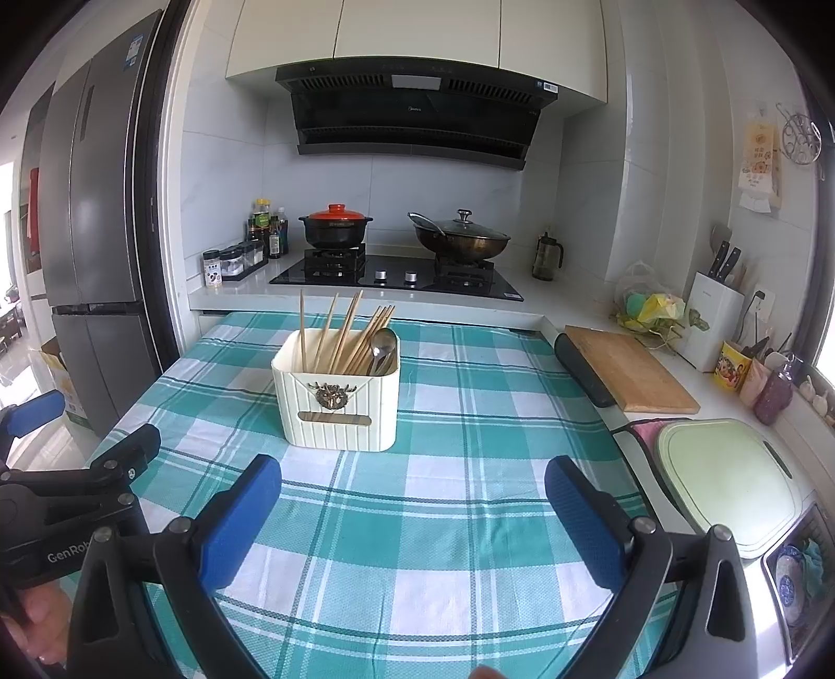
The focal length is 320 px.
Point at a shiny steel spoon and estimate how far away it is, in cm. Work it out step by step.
Position in the image: (384, 340)
Edges: (381, 367), (383, 327)
Size in pixels = √((383 − 381)² + (367 − 327)²) = 40 px
Physical size ≈ 5.7 cm
Distance from the camera = focal length × physical size / size in pixels = 320 × 5.7 / 40 = 45.6 cm
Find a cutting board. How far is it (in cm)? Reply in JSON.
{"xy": [633, 375], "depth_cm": 50.8}
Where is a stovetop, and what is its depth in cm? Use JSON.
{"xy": [320, 267], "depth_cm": 98.4}
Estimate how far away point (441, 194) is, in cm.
117.6
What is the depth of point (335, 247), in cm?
98.5
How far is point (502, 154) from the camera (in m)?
1.009
